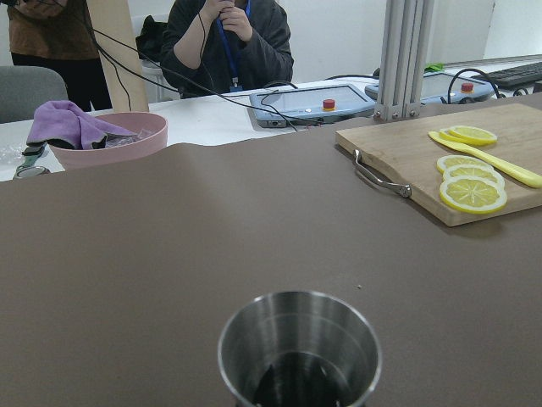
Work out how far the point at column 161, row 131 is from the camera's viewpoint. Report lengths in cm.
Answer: 65.8 centimeters
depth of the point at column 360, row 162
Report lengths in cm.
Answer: 49.9 centimeters
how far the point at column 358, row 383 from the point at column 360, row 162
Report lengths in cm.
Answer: 34.3 centimeters
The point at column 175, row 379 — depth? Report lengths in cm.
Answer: 24.1 centimeters
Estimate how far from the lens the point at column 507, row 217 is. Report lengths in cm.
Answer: 37.8 centimeters
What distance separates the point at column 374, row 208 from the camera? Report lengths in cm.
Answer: 40.4 centimeters
